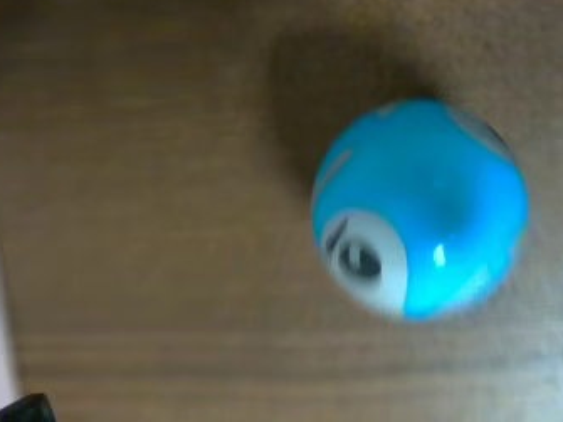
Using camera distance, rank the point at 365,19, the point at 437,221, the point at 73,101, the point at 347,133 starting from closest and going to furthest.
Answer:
the point at 437,221, the point at 347,133, the point at 365,19, the point at 73,101

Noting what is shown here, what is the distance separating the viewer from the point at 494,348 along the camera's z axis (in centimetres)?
19.2

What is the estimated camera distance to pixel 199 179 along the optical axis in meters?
0.199

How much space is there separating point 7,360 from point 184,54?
137 mm

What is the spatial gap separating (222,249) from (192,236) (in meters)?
0.012

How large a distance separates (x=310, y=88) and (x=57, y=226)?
10.8 cm

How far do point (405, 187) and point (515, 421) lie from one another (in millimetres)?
120

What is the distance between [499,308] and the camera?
190 millimetres

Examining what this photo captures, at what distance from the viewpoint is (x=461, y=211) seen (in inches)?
5.13

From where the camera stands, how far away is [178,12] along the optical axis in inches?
7.50

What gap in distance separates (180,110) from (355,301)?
93mm

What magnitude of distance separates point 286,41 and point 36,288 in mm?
134

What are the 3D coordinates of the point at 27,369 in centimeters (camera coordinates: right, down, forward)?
(-10.1, 6.3, 22.3)

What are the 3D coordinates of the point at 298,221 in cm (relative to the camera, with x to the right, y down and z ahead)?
(0.6, 0.4, 19.6)

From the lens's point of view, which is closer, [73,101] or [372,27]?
[372,27]

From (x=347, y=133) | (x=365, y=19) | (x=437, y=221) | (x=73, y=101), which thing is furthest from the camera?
(x=73, y=101)

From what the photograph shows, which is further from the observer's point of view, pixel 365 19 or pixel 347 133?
pixel 365 19

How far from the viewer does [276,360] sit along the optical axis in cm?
20.6

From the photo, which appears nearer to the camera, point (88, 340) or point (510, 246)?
point (510, 246)

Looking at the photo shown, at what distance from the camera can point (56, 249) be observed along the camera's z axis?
8.37 inches

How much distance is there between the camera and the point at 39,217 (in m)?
0.212

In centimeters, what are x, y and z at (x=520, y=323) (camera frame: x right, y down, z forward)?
(8.6, 4.1, 18.9)

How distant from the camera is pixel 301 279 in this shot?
0.199m
